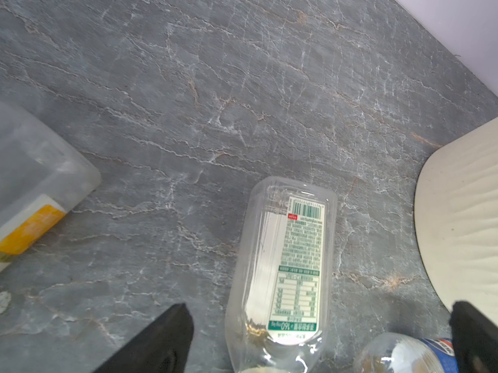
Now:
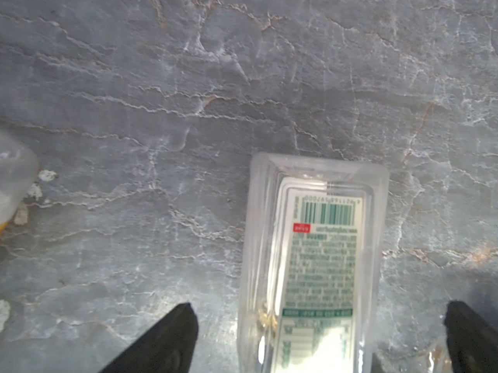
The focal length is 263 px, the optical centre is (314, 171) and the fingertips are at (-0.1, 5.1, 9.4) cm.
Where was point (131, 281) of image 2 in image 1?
[133, 282]
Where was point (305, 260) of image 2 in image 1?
[293, 235]
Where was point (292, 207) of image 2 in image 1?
[287, 204]
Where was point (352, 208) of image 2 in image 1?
[320, 209]
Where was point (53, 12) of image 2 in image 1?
[126, 86]
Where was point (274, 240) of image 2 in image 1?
[275, 222]
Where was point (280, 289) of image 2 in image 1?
[277, 253]
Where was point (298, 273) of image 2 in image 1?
[289, 243]
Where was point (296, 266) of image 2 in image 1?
[288, 239]
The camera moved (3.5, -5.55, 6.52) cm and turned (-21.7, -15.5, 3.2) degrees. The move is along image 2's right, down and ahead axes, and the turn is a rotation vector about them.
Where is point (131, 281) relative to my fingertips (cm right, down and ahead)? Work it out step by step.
Same point in image 1: (133, 282)
Lens distortion: small
Corrected for the turn = (133, 282) rotated by (21.7, 15.5, -3.2) degrees = (235, 176)
Shift in y = 176 − 281 = -105 px
Pixels from centre = 176 − 171 = 5 px
Depth = (focal length × move down − pixels from centre × move ahead) / shift = (263 × (-5.55) − 5 × 6.52) / (-105) = (-1459.65 − 32.6) / (-105) = -1492.25 / (-105) = 14.2 cm
Right of the camera ≈ -10.0 cm
Down from the camera ≈ 5.6 cm
From the fingertips = (right, down, depth) − fingertips = (-10.0, 5.6, 14.2) − (-0.1, 5.1, 9.4) = (-9.9, 0.5, 4.8) cm
Between the fingers? no
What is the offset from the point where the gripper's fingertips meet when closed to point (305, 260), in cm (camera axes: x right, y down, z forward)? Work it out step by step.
Same point in image 1: (293, 235)
Lens distortion: small
Corrected for the turn = (293, 235) rotated by (21.7, 15.5, -3.2) degrees = (366, 133)
Shift in y = 133 − 260 = -127 px
Pixels from centre = 133 − 171 = -38 px
Depth = (focal length × move down − pixels from centre × move ahead) / shift = (263 × (-5.55) − (-38) × 6.52) / (-127) = (-1459.65 − (-247.76)) / (-127) = -1211.89 / (-127) = 9.5 cm
Right of the camera ≈ -0.4 cm
Down from the camera ≈ 3.0 cm
From the fingertips = (right, down, depth) − fingertips = (-0.4, 3.0, 9.5) − (-0.1, 5.1, 9.4) = (-0.3, -2.1, 0.1) cm
Between the fingers? maybe
